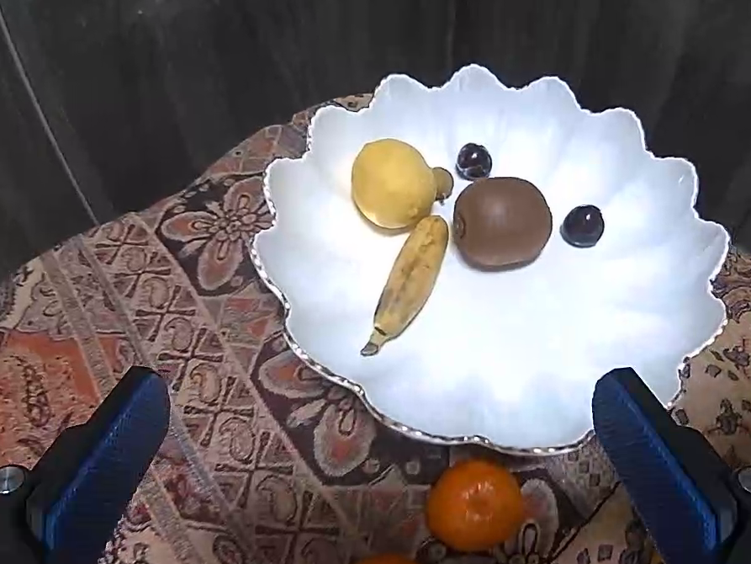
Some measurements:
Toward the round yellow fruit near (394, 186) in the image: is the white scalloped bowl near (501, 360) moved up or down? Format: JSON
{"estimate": "up"}
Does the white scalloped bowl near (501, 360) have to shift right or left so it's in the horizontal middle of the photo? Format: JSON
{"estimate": "left"}
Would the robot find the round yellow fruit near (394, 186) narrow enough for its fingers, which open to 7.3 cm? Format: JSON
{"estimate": true}
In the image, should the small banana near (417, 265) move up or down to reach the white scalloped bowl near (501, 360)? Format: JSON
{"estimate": "down"}
